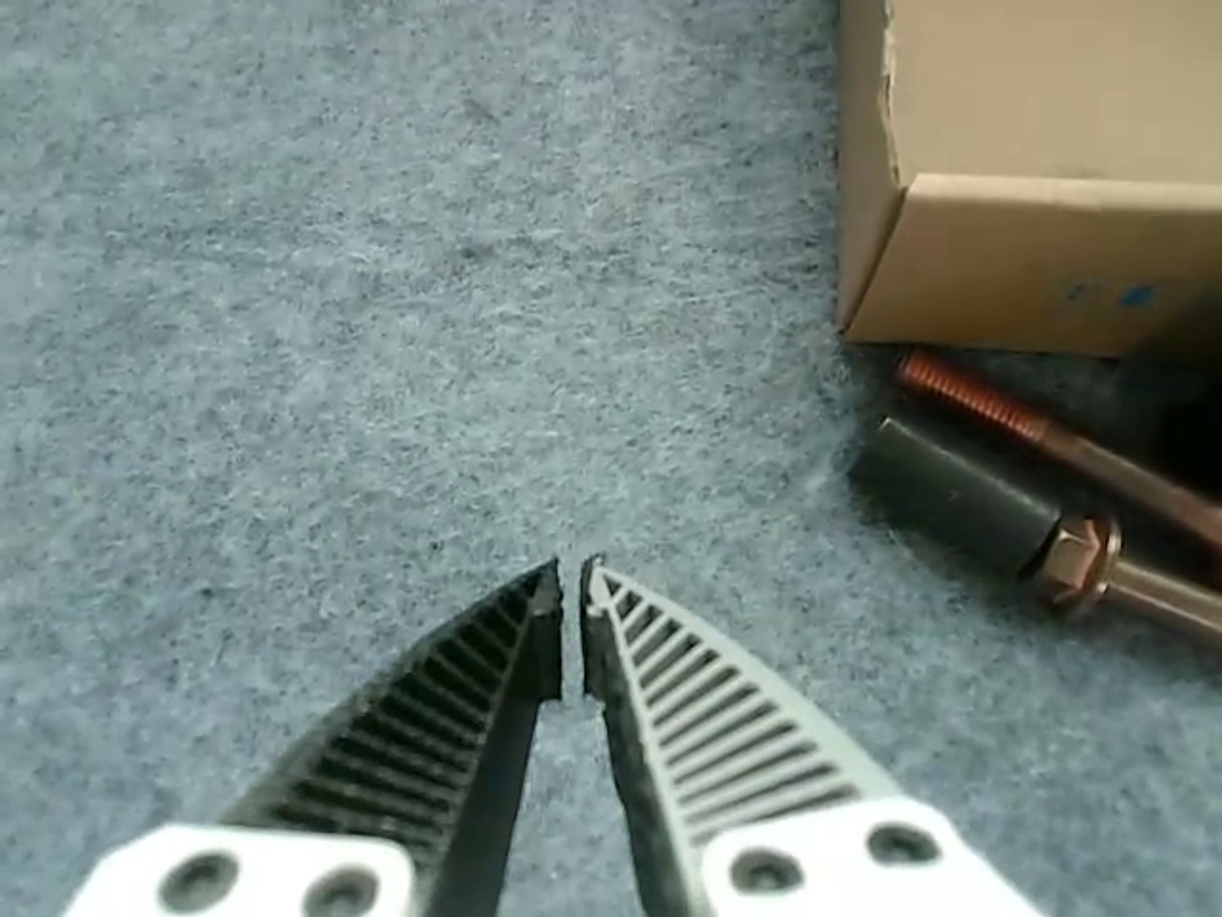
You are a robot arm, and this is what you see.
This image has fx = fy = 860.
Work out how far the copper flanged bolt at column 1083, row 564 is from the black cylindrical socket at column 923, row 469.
3.0 centimeters

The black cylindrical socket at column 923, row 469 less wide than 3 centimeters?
Yes

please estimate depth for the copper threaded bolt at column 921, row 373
16.8 centimeters

